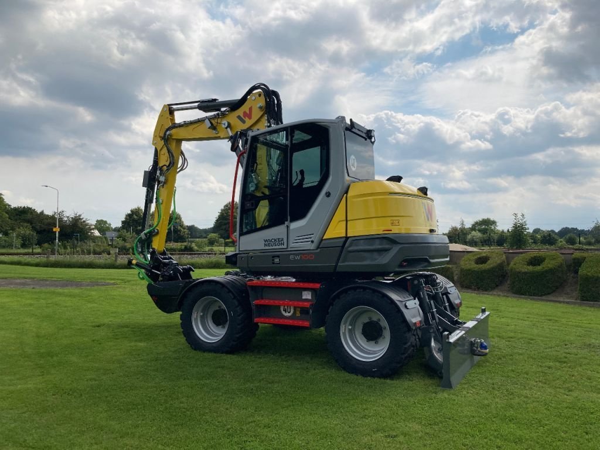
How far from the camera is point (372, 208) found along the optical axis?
594cm

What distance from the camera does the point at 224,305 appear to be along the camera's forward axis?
7.05 metres

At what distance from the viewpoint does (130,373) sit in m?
5.91

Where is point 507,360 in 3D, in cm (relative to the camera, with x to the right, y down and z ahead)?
(303, 198, 651)

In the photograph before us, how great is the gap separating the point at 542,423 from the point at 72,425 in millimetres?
4546

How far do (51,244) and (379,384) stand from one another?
161ft

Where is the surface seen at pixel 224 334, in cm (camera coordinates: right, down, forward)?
(-118, 172, 701)

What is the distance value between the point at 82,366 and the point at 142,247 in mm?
3104

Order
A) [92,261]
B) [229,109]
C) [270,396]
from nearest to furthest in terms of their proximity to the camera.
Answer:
[270,396], [229,109], [92,261]

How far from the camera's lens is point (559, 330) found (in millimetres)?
8500

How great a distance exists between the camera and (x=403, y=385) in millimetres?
5406

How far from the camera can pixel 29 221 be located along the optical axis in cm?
6153

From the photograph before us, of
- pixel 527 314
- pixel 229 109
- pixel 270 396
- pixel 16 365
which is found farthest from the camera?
pixel 527 314

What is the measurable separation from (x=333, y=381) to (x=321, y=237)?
6.41 feet

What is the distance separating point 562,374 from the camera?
5855 mm

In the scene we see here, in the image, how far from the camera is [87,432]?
4168 mm

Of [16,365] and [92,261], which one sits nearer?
[16,365]

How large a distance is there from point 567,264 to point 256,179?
437 inches

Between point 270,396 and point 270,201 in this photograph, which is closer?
point 270,396

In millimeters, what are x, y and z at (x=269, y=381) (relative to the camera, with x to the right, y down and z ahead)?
(-379, 1959, 5598)

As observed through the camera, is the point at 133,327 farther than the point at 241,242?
Yes

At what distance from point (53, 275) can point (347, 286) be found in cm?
1879

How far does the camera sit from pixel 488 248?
33.5 metres
